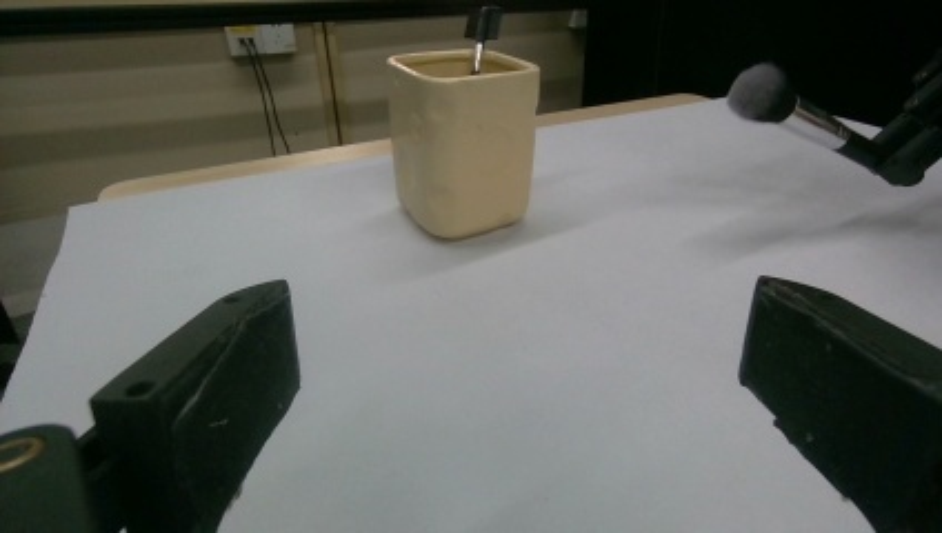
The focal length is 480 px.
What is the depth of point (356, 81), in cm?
147.5
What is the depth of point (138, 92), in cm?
119.1
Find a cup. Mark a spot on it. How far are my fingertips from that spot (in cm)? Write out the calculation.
Where the fingertips would meet: pixel (513, 298), depth ≈ 11.4 cm
Cup: pixel (463, 116), depth ≈ 28.2 cm
Forward = object depth - fingertip depth = 28.2 - 11.4 = 16.8 cm
Right of the fingertips ≈ -1.5 cm
Down from the fingertips ≈ -9.5 cm
Distance = √(forward² + right² + down²) = √(16.8² + (-1.5)² + (-9.5)²) = 19.4 cm
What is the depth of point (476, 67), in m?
0.34
